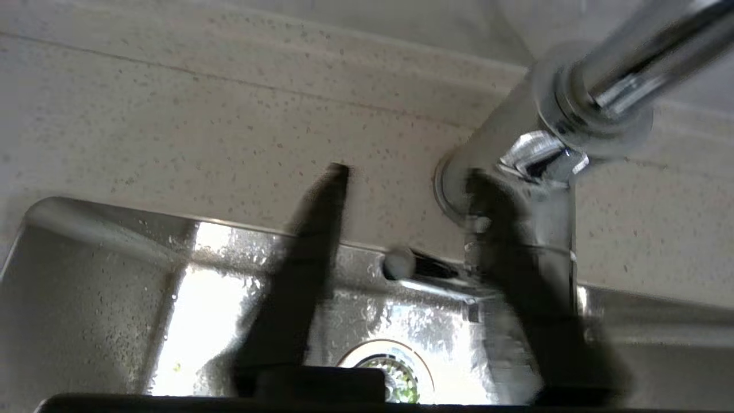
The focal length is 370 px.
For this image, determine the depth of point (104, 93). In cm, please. 23.3 centimetres from the camera.
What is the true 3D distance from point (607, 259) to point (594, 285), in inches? Close to 0.9 inches.
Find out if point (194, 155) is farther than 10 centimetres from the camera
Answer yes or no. yes
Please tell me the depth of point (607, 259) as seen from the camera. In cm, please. Point (607, 259) sits about 26.2 centimetres away.
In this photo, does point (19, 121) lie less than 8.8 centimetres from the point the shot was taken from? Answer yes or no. no
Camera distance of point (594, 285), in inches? Depth: 10.1 inches.
